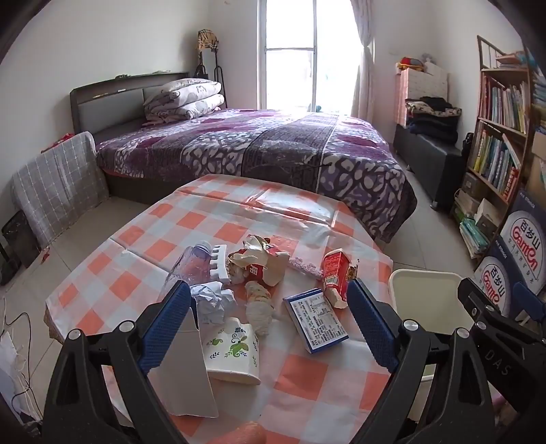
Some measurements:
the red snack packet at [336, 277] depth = 28.9 cm
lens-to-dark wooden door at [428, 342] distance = Not in the image
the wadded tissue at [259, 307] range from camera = 27.0 cm
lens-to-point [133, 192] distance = 104.3 cm
